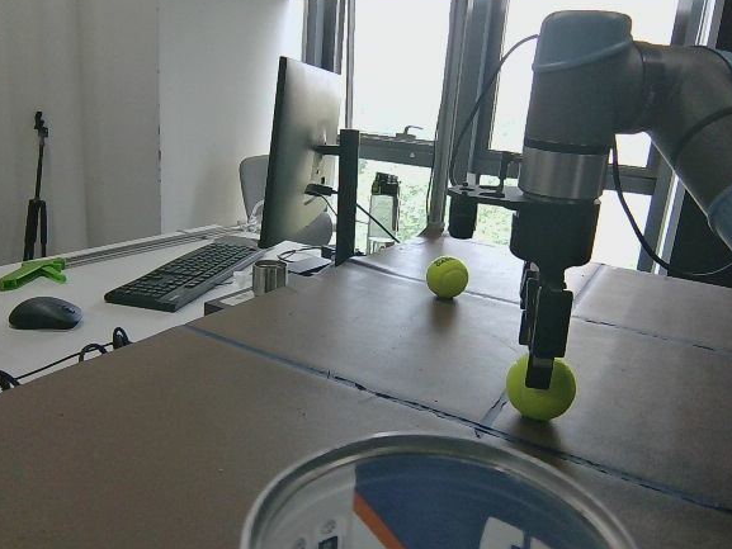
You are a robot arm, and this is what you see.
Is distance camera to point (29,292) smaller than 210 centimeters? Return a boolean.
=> true
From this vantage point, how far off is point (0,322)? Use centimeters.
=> 96.0 centimeters
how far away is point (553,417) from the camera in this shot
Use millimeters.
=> 578 millimeters
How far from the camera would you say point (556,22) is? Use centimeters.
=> 47.5 centimeters
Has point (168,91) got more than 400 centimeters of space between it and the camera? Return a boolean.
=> false
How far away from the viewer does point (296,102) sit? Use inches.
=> 40.6 inches
